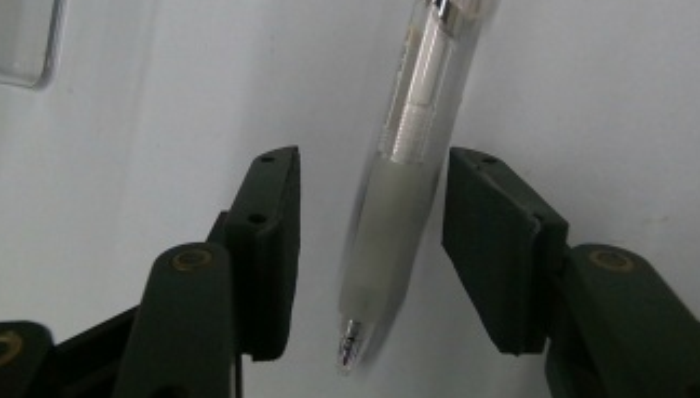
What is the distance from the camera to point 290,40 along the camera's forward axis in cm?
12.8

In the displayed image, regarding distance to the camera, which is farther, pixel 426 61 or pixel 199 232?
pixel 199 232

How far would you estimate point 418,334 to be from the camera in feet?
0.40

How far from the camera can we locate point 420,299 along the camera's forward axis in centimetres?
12.0

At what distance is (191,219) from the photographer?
0.468ft

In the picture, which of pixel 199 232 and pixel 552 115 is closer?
pixel 552 115

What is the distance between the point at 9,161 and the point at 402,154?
0.490 ft

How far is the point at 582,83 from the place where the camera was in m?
0.10

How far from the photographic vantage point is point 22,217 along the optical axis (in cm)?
16.8

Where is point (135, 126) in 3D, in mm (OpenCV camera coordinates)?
(-69, -23, 148)

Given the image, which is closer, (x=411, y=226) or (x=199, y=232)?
(x=411, y=226)

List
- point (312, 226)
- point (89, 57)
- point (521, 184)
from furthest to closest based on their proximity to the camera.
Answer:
1. point (89, 57)
2. point (312, 226)
3. point (521, 184)

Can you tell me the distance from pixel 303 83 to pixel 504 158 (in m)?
0.06

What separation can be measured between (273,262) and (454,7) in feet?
0.25

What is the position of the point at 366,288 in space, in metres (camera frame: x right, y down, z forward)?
(0.004, 0.022, 0.119)

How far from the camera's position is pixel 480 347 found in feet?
0.38

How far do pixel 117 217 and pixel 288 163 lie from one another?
0.09 m

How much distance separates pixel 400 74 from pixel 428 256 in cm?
4.6

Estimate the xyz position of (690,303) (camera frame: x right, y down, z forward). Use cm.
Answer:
(7.2, 2.2, 10.0)

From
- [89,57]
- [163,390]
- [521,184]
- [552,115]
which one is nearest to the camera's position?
[163,390]

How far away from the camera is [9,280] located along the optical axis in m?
0.17

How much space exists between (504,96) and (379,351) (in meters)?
0.07

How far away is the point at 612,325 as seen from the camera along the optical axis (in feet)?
0.19
